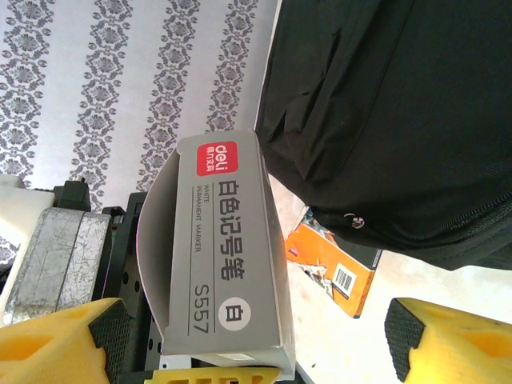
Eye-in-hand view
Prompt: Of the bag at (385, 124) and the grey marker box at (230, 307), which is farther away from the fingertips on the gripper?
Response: the bag

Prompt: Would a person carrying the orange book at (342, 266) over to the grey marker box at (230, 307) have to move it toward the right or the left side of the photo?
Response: left

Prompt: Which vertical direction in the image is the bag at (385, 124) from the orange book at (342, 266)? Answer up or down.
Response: up

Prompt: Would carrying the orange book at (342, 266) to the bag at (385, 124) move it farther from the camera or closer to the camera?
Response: closer

